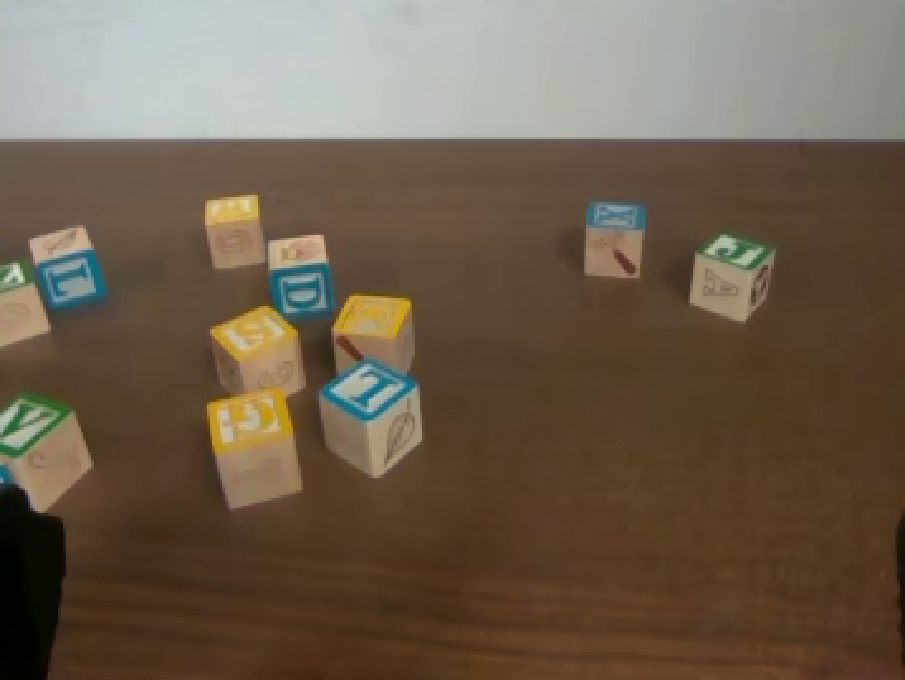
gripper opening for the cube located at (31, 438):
3.9 cm.
